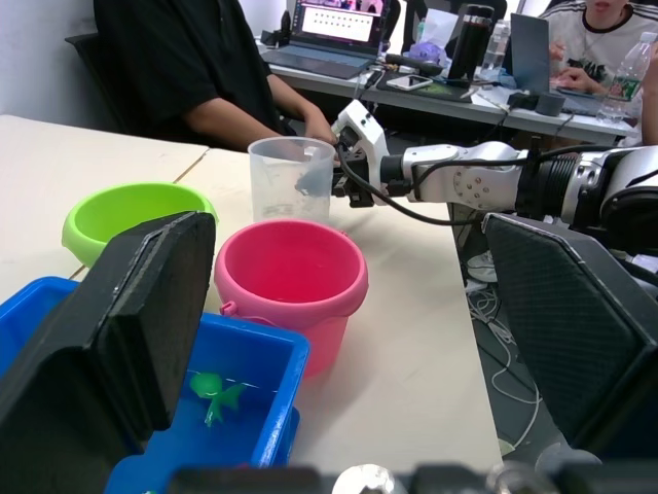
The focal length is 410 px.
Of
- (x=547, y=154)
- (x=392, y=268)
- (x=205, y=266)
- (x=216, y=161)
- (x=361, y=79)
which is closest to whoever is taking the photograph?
(x=205, y=266)

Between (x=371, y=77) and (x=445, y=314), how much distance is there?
92.4 centimetres

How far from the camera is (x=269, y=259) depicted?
34.4cm

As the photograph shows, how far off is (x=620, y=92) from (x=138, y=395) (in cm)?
151.8

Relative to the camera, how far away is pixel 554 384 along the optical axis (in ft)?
0.240

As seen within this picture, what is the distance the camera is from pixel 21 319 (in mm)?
252

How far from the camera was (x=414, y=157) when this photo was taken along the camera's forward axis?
1.423ft

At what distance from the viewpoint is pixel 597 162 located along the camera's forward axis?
339 millimetres

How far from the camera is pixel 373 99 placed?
1.103 metres

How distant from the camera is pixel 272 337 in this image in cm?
25.0

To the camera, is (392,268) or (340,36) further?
(340,36)

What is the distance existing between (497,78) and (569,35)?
28.5 centimetres

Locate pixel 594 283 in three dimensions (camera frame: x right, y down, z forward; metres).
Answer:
(0.043, 0.006, 0.064)

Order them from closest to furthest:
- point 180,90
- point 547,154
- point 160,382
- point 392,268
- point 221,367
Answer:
1. point 160,382
2. point 221,367
3. point 547,154
4. point 392,268
5. point 180,90

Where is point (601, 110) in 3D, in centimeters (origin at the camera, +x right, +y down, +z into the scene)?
(82.1, -40.4, 118.8)

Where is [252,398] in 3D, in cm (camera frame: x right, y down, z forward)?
(-5.3, 10.7, 28.2)

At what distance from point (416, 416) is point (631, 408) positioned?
266 mm

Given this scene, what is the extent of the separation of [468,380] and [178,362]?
31.5cm

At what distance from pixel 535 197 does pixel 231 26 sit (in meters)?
0.846

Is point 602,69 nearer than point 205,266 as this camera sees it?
No

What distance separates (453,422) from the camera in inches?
11.88

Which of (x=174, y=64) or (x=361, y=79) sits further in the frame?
(x=361, y=79)

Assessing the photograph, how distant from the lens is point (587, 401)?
6.5 centimetres
